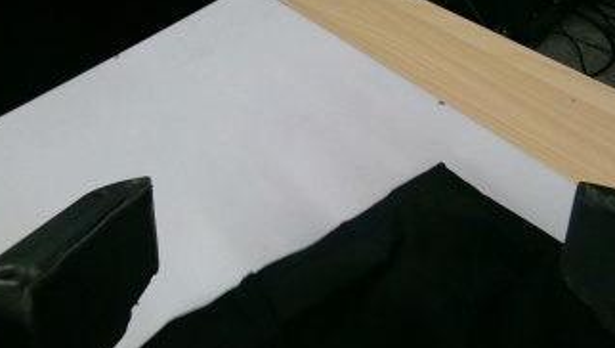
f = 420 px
Along the viewing direction, how far away is the surface at (361, 245)? Reply in plain English.
=> I'd estimate 0.183 m.
Along the viewing direction, how far away is the surface at (476, 174)? Reply in plain English.
=> I'd estimate 0.205 m.
Along the viewing direction, how far away is the surface at (86, 331)? Reply in plain English.
=> I'd estimate 0.064 m.
Along the viewing direction, how far away is the surface at (384, 335)? Reply in plain English.
=> I'd estimate 0.166 m.
Along the viewing direction, how far away is the surface at (270, 152)? Reply in plain English.
=> I'd estimate 0.234 m.
